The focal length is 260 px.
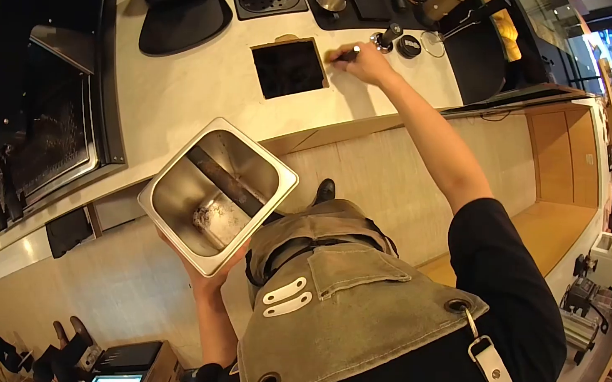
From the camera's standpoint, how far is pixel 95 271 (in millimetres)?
1251

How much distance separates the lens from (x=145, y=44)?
0.449m

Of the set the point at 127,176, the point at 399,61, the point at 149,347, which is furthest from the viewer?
the point at 149,347

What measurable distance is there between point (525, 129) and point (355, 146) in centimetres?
212.6

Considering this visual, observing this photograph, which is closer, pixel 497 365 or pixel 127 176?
pixel 497 365

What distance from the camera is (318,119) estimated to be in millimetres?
547

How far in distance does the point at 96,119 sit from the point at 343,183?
4.311 feet

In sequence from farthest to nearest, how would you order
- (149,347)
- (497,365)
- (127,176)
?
(149,347), (127,176), (497,365)

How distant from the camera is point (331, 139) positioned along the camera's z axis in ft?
4.865

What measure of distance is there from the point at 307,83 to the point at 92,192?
77.5 cm

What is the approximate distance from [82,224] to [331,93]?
0.741 meters

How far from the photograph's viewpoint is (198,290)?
1.164 ft

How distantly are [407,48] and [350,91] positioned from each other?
0.214 meters

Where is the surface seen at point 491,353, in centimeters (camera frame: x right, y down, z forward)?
(15.6, 12.9, 13.7)

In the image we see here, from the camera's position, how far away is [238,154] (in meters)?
0.465

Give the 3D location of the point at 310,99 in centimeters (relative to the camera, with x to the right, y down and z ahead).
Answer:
(1.0, -20.3, 54.4)

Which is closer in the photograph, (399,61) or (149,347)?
(399,61)

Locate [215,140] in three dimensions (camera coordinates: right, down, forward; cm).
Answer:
(-13.8, -7.8, 37.0)

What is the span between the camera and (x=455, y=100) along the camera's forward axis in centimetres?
62.9

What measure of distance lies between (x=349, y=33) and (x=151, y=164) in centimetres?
57.1

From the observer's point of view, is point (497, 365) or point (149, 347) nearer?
point (497, 365)

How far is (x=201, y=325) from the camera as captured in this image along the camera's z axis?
36.3cm

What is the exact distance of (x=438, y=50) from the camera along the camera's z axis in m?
0.611
